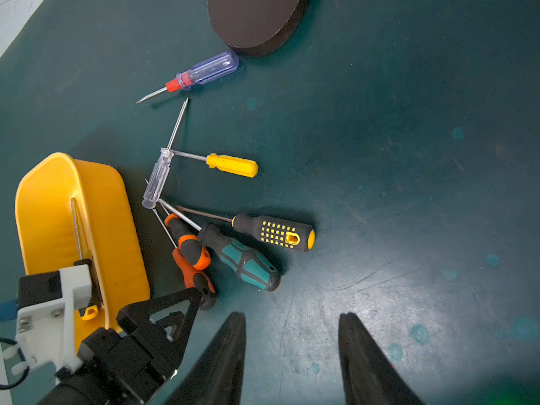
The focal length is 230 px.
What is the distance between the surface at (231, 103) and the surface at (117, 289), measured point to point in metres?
0.259 metres.
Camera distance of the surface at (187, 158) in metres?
0.312 metres.
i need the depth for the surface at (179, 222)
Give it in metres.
0.302 metres.
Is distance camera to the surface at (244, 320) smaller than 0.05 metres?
No.
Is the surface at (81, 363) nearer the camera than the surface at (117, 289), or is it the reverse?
The surface at (81, 363).
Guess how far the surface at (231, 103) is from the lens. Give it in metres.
0.284 metres.
